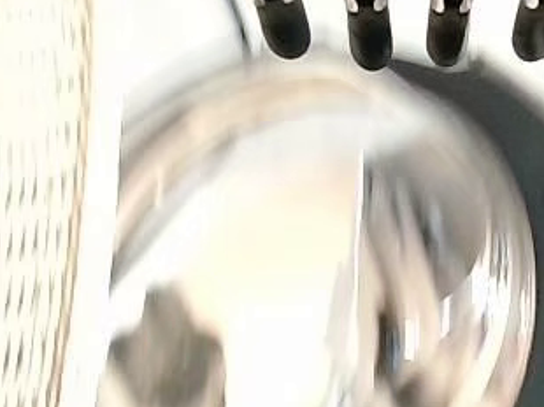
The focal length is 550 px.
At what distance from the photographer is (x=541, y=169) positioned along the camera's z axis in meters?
0.343

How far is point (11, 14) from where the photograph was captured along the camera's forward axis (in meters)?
0.314

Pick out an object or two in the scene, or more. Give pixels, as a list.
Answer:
- glass door (318, 318)

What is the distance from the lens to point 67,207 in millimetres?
285

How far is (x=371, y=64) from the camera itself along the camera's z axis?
0.171 metres

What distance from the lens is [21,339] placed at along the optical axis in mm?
263

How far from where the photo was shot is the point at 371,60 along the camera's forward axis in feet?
0.558

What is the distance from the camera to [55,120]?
296 mm
